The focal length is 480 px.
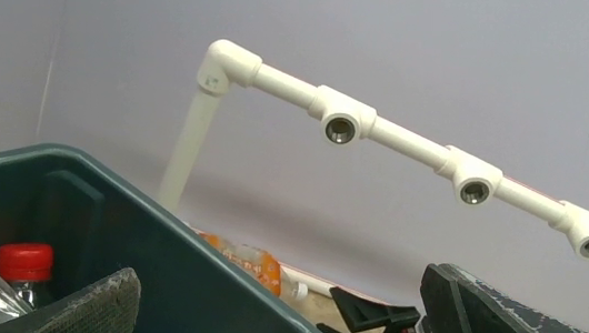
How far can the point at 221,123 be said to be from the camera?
722mm

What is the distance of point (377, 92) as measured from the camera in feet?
2.241

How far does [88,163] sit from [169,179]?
0.214 meters

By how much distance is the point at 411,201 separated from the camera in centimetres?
76.6

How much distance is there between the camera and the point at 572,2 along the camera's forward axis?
61.5 cm

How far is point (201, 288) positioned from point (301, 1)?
17.81 inches

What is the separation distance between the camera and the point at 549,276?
824 mm

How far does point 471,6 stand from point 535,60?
120 millimetres

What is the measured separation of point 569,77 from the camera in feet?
2.154

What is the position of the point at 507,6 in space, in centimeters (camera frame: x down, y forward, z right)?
(-20.8, 62.1, 27.7)

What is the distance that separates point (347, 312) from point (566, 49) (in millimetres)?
464

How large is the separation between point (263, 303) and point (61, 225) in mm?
152

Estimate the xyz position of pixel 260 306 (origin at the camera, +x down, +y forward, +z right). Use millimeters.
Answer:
(82, 276, -20)

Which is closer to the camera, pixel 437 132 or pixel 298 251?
pixel 437 132

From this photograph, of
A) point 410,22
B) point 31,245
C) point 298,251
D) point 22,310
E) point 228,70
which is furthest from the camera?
point 298,251

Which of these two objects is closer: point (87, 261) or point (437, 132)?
point (87, 261)

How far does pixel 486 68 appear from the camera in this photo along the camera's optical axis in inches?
25.92

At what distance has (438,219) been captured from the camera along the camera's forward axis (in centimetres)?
78.0

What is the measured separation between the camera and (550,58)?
646mm

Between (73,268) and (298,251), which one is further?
(298,251)

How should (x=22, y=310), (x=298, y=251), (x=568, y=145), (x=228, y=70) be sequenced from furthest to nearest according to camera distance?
(x=298, y=251), (x=568, y=145), (x=228, y=70), (x=22, y=310)

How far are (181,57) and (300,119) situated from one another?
0.187 meters

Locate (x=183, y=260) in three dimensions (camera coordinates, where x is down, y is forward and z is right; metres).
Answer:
(0.058, 0.296, -0.068)
